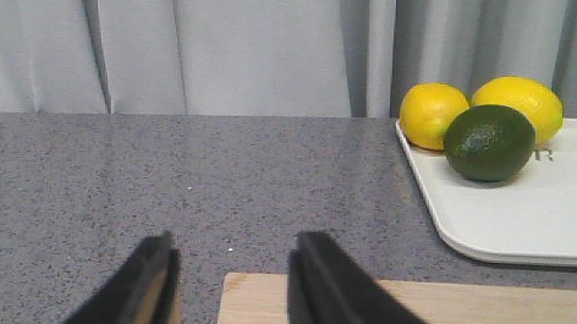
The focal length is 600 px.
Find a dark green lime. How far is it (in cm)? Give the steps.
Location: (488, 142)
Edge pixels: (489, 104), (489, 182)
Size in pixels = 182 - 104 = 78 px
Actual size ≈ 6.8 cm
Depth = focal length · actual size / size in pixels = 600 · 6.8 / 78 = 52.3 cm
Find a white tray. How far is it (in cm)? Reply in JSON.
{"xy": [549, 209], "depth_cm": 48.2}
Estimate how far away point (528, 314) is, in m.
0.35
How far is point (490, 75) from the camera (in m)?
0.69
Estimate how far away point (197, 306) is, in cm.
38.1
